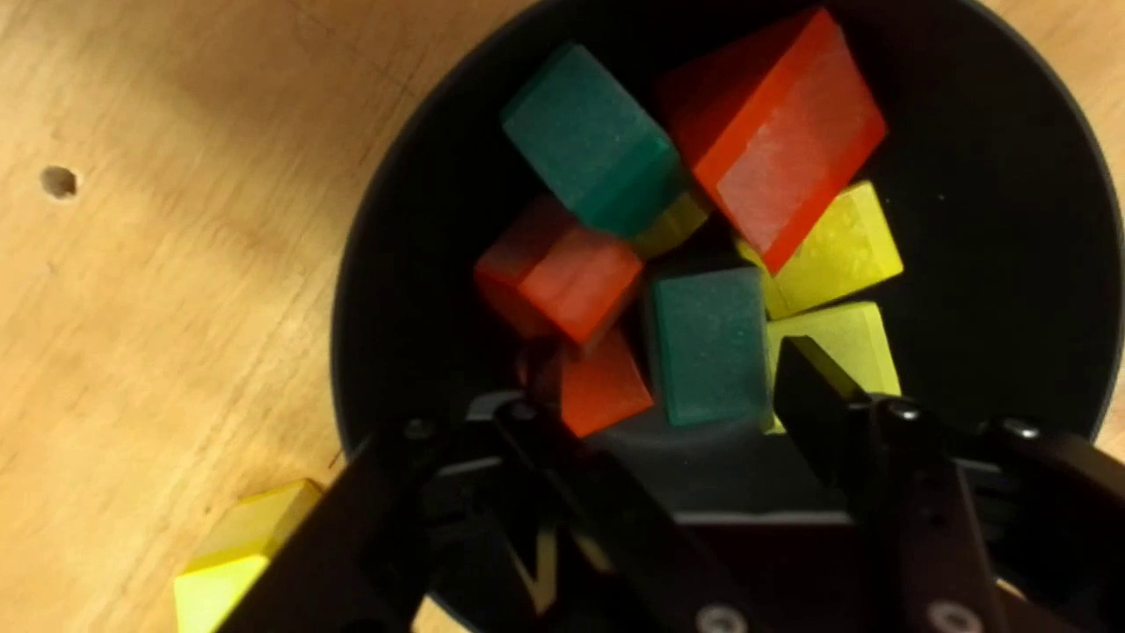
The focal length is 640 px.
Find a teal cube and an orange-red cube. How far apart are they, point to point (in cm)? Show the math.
Teal cube: pixel (584, 133), depth ~ 12.6 cm
Orange-red cube: pixel (775, 121), depth ~ 13.2 cm
Offset across the image ~ 3.9 cm
Depth offset = 13.2 - 12.6 = 0.6 cm
Total distance = sqrt(offset across the image**2 + depth offset**2) = sqrt(3.9**2 + 0.6**2) = 3.9 cm
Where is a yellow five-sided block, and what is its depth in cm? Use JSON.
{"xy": [845, 326], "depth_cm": 16.1}
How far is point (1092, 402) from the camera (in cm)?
14.0
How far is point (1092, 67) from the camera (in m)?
0.187
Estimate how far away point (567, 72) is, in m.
0.124
